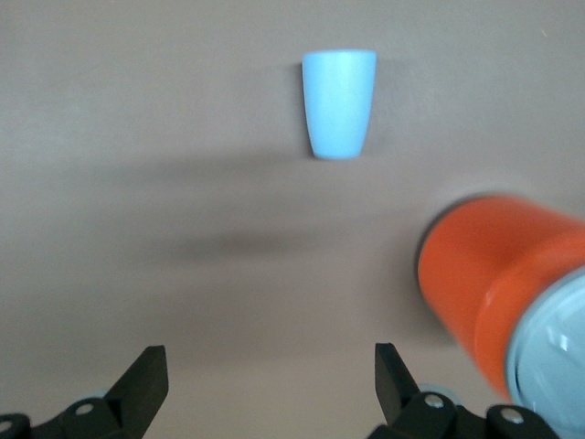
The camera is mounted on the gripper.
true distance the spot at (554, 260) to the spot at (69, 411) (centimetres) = 31.6
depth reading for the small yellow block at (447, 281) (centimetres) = not visible
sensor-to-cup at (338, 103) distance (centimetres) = 35.8
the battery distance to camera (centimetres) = battery not visible
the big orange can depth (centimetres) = 30.9
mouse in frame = no
